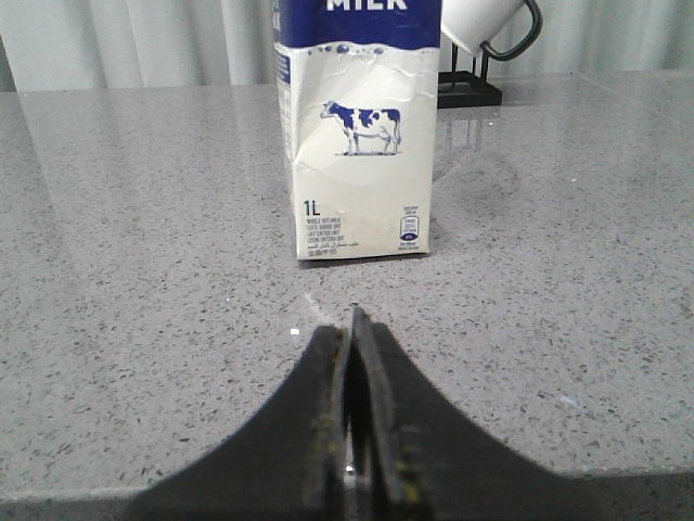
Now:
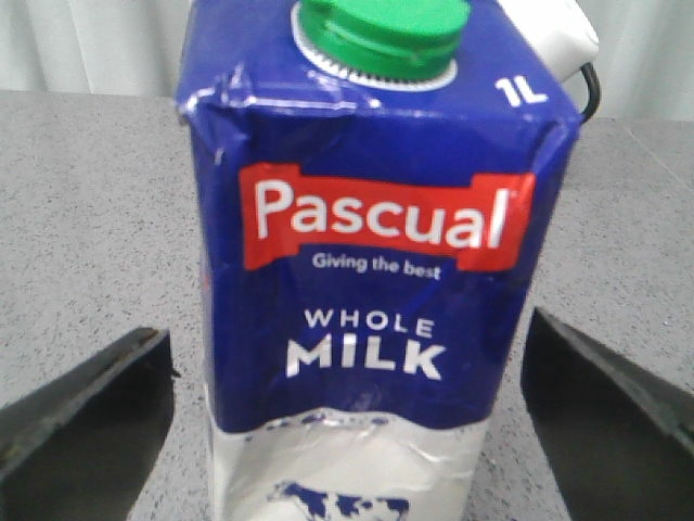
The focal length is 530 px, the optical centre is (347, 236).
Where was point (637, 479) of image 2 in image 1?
on the gripper
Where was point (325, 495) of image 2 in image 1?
[352, 110]
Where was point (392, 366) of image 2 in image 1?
[381, 7]
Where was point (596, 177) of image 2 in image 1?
[555, 99]
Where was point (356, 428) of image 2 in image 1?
[366, 57]
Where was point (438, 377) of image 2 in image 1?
[405, 7]
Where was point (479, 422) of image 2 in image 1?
[432, 47]
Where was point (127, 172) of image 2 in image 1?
[184, 118]
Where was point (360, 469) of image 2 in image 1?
[370, 89]
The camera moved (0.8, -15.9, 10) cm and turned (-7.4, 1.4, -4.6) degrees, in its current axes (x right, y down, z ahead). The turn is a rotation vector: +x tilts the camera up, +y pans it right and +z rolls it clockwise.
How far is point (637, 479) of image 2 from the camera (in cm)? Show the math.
Match in image 1: it moves with the camera, so can't triangulate
Depth ≈ 7.1 cm
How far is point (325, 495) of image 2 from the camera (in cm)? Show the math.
Match in image 1: (352, 110)
Lens distortion: small
With the camera's turn undone = (352, 110) rotated by (7.4, -1.4, 4.6) degrees = (352, 35)
Shift in y = 35 - 495 = -460 px
Pixels from centre = 35 - 236 = -201 px
Depth = (focal length * move down - pixels from centre * move ahead) / shift = (530 * (-15.9) - (-201) * 10) / (-460) = (-8427 - (-2010)) / (-460) = -6417 / (-460) = 13.9 cm
